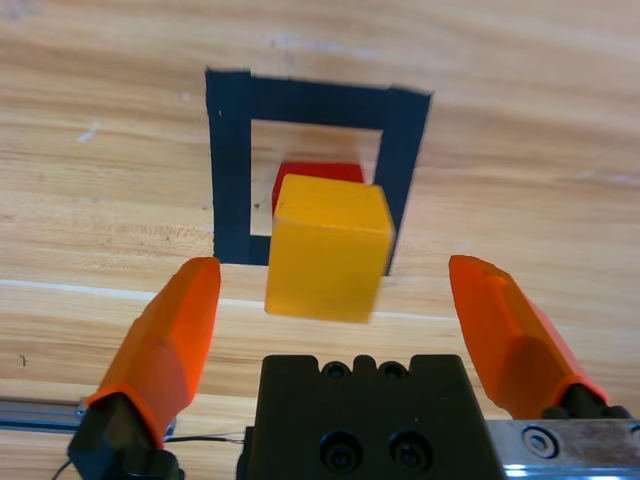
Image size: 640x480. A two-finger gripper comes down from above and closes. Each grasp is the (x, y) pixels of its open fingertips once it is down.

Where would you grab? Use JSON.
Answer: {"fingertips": [[247, 222], [399, 242]]}

